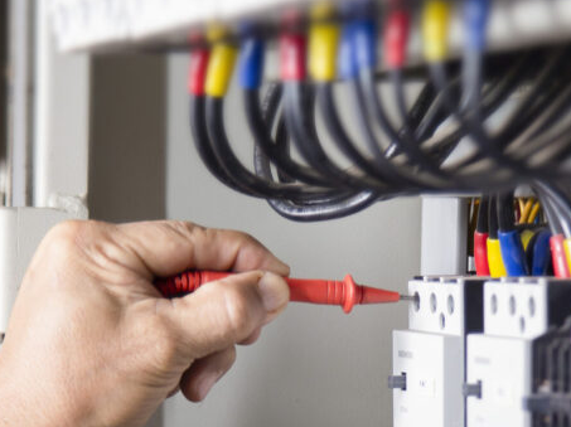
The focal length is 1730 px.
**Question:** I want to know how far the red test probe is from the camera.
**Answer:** Maybe 70.9 cm.

